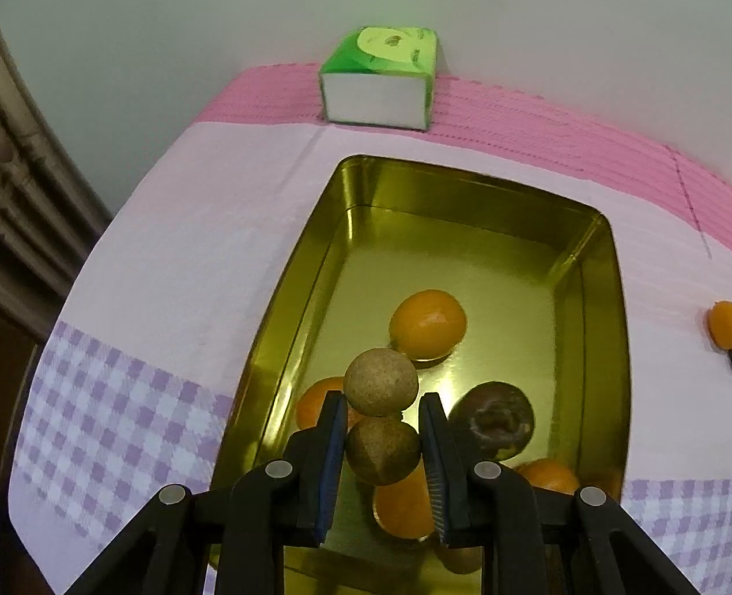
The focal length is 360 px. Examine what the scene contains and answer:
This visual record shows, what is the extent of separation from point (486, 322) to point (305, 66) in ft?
1.26

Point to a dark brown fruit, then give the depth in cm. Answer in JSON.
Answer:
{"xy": [492, 421], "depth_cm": 15.1}

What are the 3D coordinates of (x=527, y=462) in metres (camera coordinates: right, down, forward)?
(0.086, 0.089, 0.161)

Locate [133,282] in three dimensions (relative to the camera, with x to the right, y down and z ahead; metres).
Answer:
(-0.177, -0.013, 0.228)

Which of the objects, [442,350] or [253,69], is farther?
[253,69]

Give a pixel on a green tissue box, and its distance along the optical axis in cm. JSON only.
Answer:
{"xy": [380, 75], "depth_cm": 25.3}

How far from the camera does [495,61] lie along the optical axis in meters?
0.32

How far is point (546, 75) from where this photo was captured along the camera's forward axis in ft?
1.00

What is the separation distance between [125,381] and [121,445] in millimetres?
42

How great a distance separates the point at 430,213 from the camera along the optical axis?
9.29 inches

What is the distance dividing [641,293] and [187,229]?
35.1cm

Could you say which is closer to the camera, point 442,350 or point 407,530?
point 407,530

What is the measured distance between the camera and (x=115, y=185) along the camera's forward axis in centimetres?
72.0

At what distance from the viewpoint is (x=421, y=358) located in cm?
17.7

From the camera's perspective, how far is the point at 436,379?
0.614ft

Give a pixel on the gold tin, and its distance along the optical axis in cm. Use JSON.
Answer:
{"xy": [604, 289], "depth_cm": 17.4}

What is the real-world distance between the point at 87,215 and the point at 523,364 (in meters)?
1.09

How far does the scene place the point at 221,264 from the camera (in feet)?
0.75

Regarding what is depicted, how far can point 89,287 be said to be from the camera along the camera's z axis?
0.749 ft
